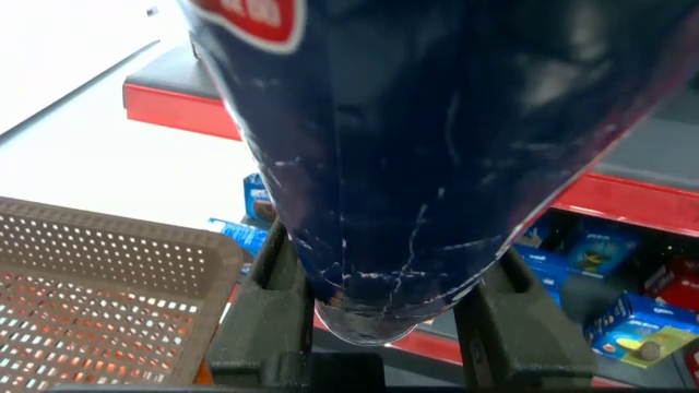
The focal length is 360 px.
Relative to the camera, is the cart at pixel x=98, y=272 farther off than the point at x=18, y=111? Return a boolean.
false
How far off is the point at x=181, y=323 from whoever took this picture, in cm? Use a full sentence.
In this image, the depth of the point at x=181, y=323 is roughly 32.9 centimetres.
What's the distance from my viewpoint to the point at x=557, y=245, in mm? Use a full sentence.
The distance between the lens and the point at x=557, y=245 is 750 millimetres.
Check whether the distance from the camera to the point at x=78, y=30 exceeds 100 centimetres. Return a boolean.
true
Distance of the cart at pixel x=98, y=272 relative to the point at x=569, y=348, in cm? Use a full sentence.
distance from the point at x=569, y=348 to the cart at pixel x=98, y=272 is roughly 39.1 centimetres
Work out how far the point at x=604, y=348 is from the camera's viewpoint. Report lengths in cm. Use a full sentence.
Looking through the camera, the point at x=604, y=348 is about 63.8 centimetres away.
